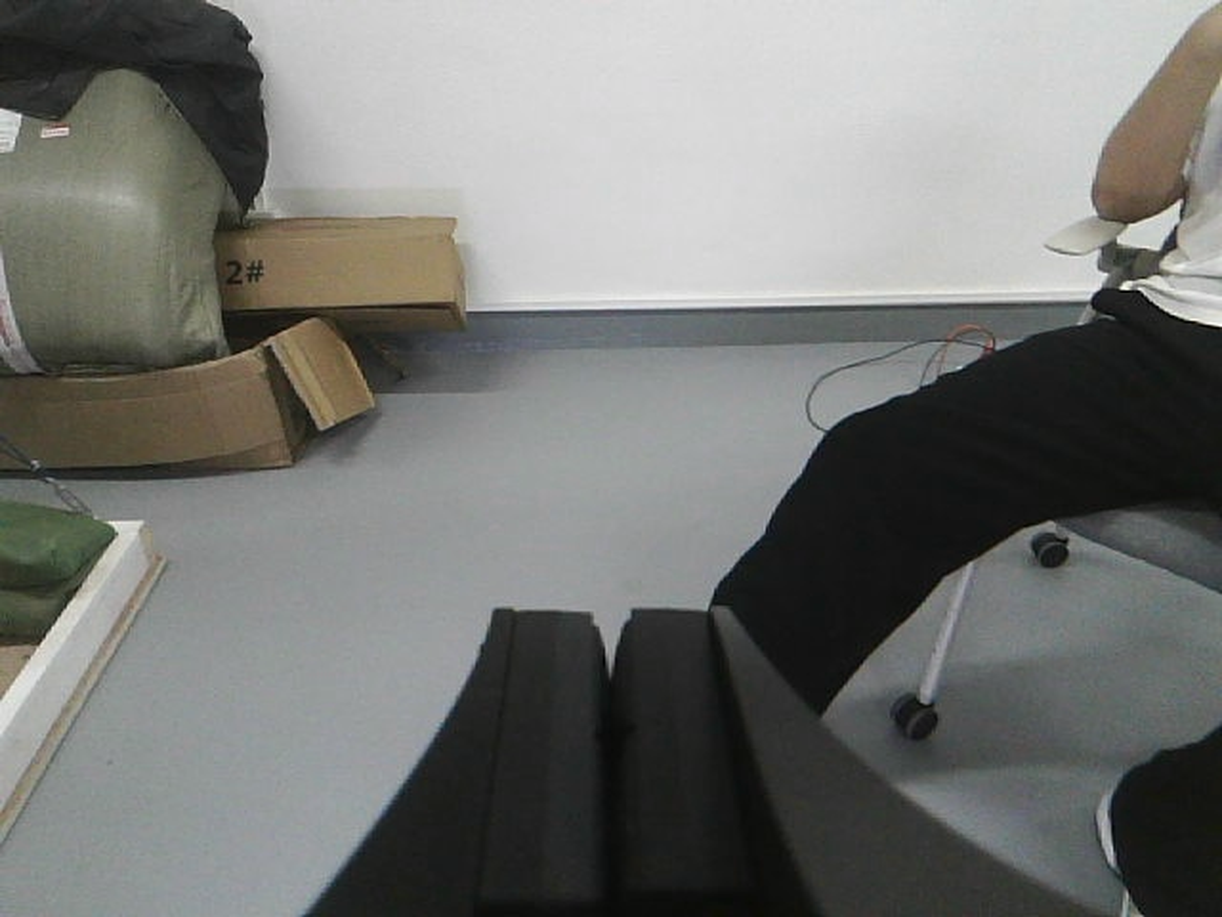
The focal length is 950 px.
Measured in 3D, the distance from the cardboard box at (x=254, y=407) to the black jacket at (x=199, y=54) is 67 cm.
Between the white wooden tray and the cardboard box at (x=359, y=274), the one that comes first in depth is the white wooden tray.
